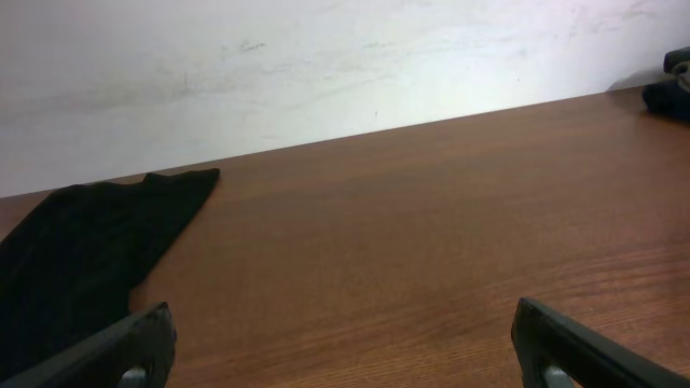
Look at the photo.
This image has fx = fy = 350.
What advance is still needed to bring the fingertips level with the black fabric at pixel (87, 244)? Answer: About 10.8 inches
Tell me the sideways distance I'd have to cover to line up with the black fabric at pixel (87, 244). Answer: 12.1 inches to the left
